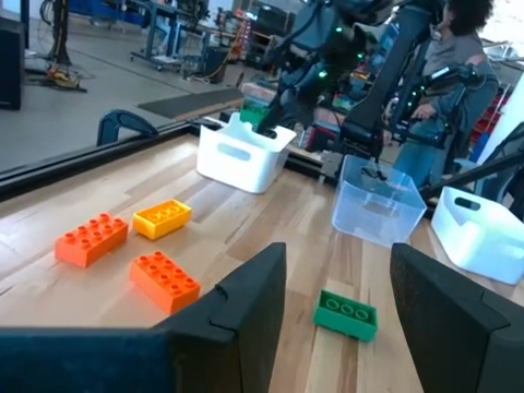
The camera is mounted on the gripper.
which one closer to camera, the red-orange block at (161, 278) or the yellow-orange block at (163, 217)? Answer in JSON.
=> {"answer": "red-orange block"}
Based on this photo, what's the distance between the yellow-orange block at (163, 217) and the red-orange block at (161, 278), in meters? Answer in JSON.
=> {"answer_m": 0.113}
How long is the yellow-orange block at (163, 217), measured along its longest visible side, in meters? Answer in JSON.
=> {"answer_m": 0.068}
